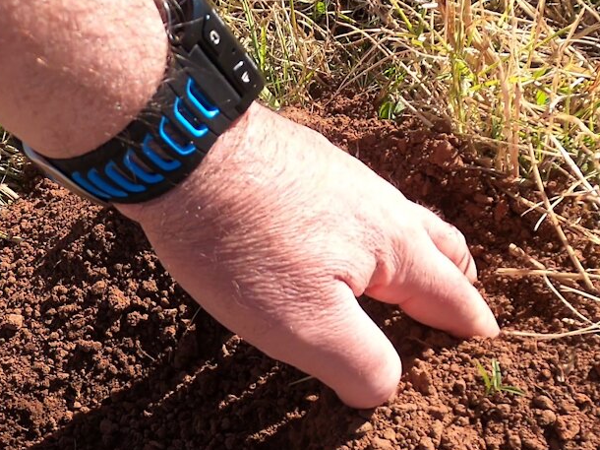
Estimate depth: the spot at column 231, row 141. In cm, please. 34.5 cm.
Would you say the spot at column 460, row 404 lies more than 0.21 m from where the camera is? Yep.
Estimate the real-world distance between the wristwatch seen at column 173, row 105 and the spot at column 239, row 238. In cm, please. 6.6 cm.
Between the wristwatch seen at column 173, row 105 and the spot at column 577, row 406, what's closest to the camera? The wristwatch seen at column 173, row 105.
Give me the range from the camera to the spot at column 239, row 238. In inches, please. 13.7 in.
